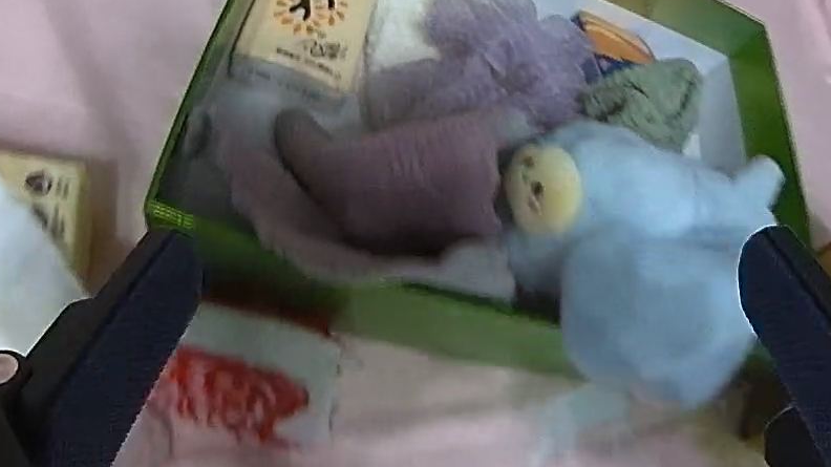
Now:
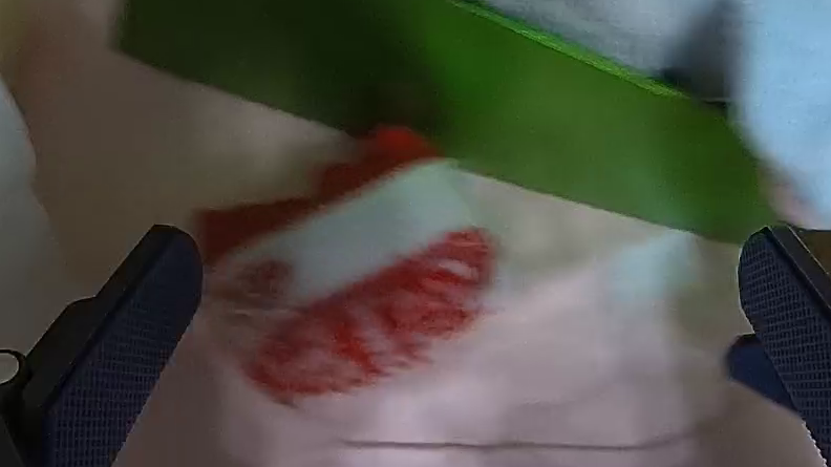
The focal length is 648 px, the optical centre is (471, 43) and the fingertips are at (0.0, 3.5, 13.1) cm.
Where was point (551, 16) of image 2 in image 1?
[433, 286]
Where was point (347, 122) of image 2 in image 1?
[310, 319]
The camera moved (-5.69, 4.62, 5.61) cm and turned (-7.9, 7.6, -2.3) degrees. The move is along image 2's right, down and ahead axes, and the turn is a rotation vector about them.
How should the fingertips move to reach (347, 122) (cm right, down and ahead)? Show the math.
Same point in image 1: (310, 319)
Lens distortion: too large to triangulate
Depth ≈ 16.4 cm
Right of the camera = (x - centre x) × depth / focal length = (347 - 471) × 16.4 / 648 = -3.1 cm
Down from the camera = (y - centre y) × depth / focal length = (122 - 43) × 16.4 / 648 = 2.0 cm
From the fingertips = (right, down, depth) - fingertips = (-3.1, 2.0, 16.4) - (0.0, 3.5, 13.1) = (-3.1, -1.5, 3.3) cm
Is that point where the fingertips would close? no
